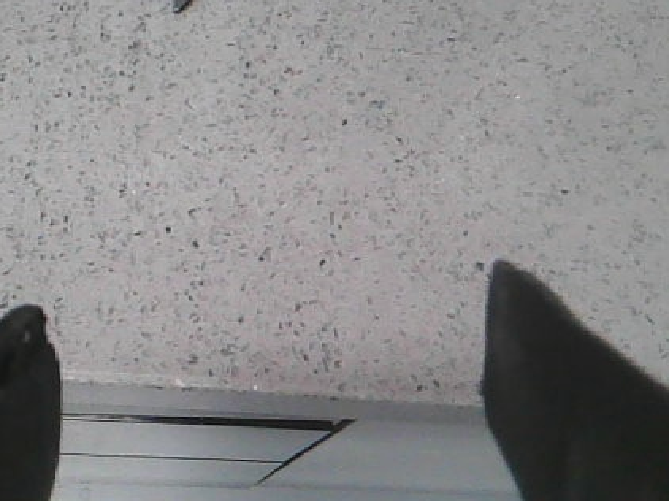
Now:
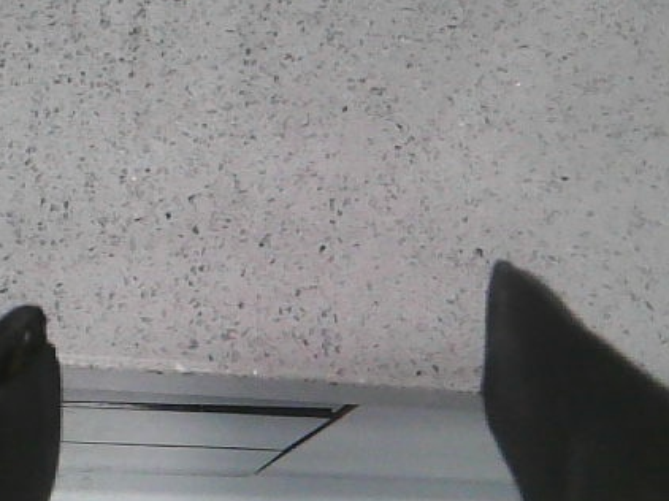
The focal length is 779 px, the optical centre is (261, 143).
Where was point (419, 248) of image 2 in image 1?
[419, 261]
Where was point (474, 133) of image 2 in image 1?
[474, 147]
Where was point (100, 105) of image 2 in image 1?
[100, 119]
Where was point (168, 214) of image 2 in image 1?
[168, 229]
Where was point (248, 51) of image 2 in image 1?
[247, 64]
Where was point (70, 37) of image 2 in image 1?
[70, 51]
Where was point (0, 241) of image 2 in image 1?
[0, 256]
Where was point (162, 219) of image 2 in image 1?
[162, 233]
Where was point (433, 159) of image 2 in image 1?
[433, 172]
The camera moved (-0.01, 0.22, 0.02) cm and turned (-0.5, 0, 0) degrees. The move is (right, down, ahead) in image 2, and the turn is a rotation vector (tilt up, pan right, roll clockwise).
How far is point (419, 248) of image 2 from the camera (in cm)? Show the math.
Match in image 1: (419, 261)
Lens distortion: small
Corrected for the turn = (419, 261) rotated by (0.5, 0, 0) degrees = (419, 254)
Shift in y = 254 − 248 = 6 px, too small to triangulate
Depth ≈ 25.8 cm
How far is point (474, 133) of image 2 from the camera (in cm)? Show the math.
Match in image 1: (474, 147)
Lens distortion: small
Corrected for the turn = (474, 147) rotated by (0.5, 0, 0) degrees = (474, 140)
Shift in y = 140 − 133 = 7 px, too small to triangulate
Depth ≈ 28.0 cm
